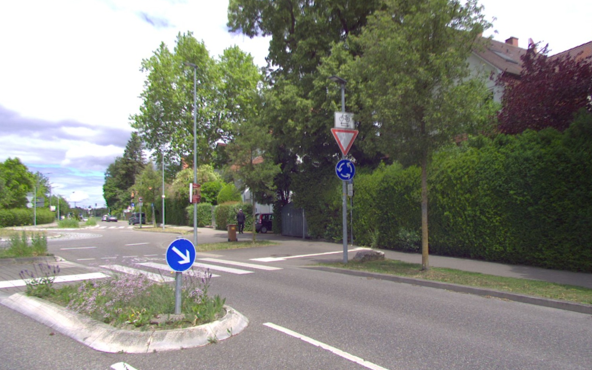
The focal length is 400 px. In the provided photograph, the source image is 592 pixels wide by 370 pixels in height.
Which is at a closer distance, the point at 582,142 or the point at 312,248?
the point at 582,142

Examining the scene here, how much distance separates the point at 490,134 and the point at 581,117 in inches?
207

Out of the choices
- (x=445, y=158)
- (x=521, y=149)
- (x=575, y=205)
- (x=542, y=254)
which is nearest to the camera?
(x=575, y=205)

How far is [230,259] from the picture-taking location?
1308 cm

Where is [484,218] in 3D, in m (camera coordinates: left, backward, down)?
(-5.83, -11.94, 1.00)

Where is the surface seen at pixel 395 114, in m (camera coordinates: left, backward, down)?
(-2.52, -9.94, -1.73)

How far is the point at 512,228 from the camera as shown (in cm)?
1114

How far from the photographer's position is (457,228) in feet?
42.1

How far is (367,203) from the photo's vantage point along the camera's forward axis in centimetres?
1719

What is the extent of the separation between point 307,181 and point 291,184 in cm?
130

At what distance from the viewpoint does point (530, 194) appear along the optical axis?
35.2ft

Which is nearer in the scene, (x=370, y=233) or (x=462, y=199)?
(x=462, y=199)

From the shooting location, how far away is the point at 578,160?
968 centimetres

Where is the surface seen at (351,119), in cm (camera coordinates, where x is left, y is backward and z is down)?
(-159, -1122, -180)

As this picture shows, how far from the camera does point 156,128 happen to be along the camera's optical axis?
1958 inches

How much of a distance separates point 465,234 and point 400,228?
309 cm

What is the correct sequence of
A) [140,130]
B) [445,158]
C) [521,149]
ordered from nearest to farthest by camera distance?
[521,149] → [445,158] → [140,130]

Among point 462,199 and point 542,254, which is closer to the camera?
point 542,254

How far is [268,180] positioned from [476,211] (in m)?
10.3

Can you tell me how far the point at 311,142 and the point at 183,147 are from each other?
33.2 metres

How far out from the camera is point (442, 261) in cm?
1220

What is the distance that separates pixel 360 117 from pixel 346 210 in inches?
339

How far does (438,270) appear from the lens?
993 cm
